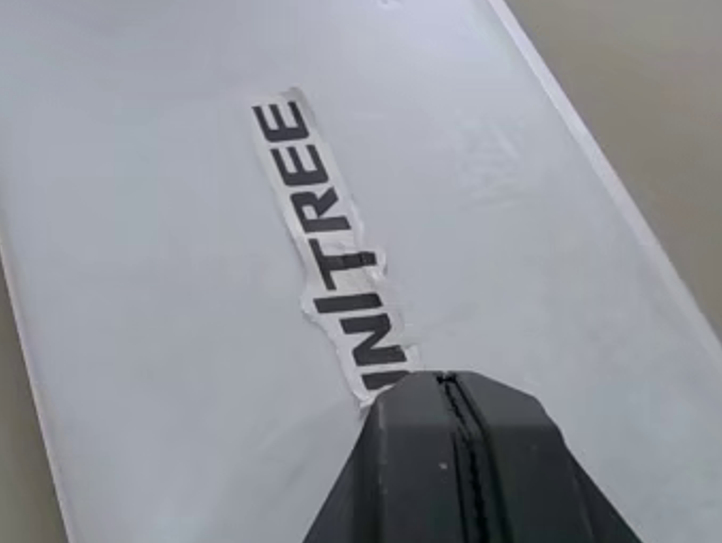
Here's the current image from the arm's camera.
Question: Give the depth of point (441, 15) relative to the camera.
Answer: approximately 13.7 centimetres

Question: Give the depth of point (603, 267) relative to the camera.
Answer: approximately 11.2 centimetres

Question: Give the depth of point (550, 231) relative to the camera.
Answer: approximately 11.5 centimetres

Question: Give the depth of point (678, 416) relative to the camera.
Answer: approximately 10.0 centimetres

